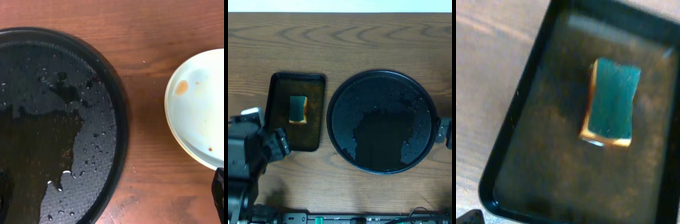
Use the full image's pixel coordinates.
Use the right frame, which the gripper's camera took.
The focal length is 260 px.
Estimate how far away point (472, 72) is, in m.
0.290
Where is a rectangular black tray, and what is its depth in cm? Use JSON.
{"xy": [513, 125], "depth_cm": 27.3}
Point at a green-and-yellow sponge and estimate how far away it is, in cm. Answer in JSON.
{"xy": [613, 102], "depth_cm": 28.0}
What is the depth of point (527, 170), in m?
0.271
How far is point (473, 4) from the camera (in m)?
0.314
